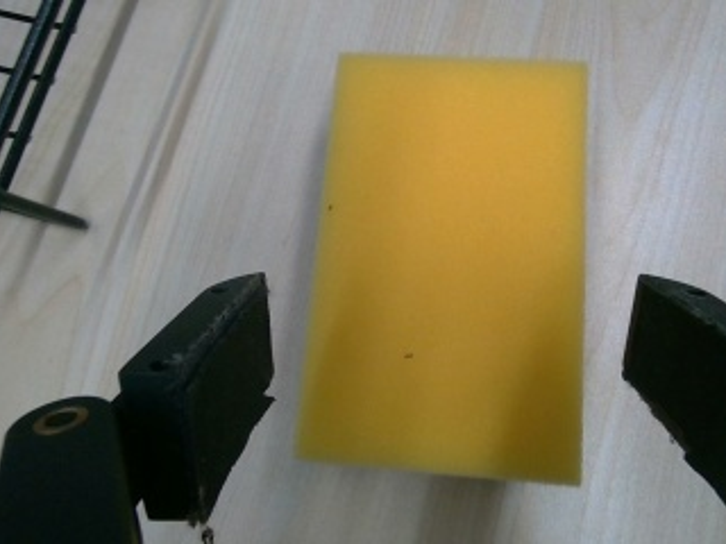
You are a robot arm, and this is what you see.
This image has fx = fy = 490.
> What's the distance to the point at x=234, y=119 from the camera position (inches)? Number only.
7.0
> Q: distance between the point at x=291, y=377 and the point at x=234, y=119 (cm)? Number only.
9.2
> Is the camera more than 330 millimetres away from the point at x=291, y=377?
No.
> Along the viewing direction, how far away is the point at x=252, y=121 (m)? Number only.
0.177
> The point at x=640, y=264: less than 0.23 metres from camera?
Yes.
